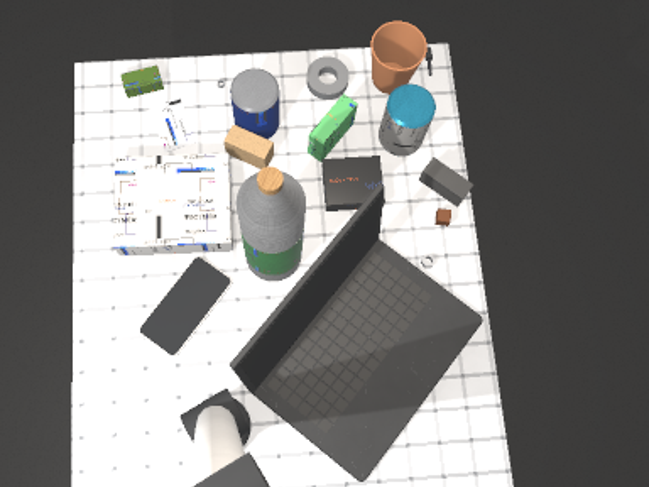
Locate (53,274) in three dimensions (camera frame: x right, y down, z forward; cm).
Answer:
(-69.6, 8.0, 183.2)

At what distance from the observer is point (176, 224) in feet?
3.559

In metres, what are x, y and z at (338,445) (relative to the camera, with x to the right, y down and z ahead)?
(0.021, 0.292, 1.036)

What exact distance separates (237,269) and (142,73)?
0.361 m

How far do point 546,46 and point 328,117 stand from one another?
1.227 m

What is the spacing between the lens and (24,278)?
5.989ft

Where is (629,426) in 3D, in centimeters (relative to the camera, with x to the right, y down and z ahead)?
(75.7, 45.6, 180.0)

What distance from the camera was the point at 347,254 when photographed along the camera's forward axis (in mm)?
1014

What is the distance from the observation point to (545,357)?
1840 mm

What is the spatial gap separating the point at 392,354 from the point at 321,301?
134mm

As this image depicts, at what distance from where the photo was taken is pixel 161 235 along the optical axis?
107.8 centimetres

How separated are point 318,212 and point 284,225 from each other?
0.270 m

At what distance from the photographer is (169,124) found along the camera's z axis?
118.3 cm

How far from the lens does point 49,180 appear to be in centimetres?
190.7

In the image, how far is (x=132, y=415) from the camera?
1044 mm

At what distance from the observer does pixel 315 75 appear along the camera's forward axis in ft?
3.948

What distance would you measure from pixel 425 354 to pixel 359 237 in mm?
214
